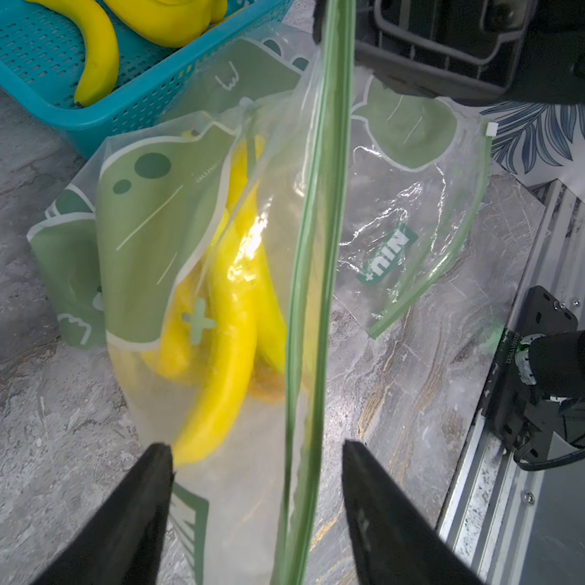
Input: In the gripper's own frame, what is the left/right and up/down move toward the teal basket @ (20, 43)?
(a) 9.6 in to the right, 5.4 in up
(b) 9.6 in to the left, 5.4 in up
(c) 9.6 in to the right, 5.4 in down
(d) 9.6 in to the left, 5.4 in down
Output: b
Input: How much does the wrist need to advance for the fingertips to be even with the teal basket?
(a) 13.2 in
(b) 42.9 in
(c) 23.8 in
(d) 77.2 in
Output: a
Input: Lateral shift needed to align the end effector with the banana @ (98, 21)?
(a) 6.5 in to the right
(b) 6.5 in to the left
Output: b
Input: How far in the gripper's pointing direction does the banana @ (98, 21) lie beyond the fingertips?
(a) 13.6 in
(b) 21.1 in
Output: a
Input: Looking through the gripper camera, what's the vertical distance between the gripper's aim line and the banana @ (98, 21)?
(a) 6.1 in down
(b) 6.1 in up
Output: b
